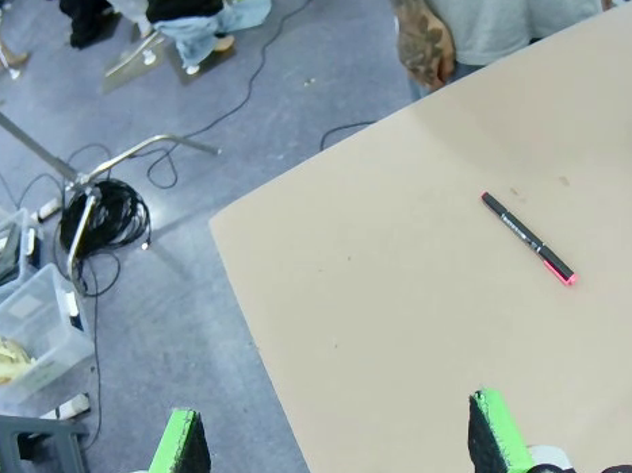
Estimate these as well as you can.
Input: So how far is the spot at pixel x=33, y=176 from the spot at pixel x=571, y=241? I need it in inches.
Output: 98.0
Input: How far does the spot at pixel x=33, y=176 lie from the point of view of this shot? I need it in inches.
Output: 87.8
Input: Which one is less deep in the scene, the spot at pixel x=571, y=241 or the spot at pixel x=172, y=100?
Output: spot at pixel x=571, y=241
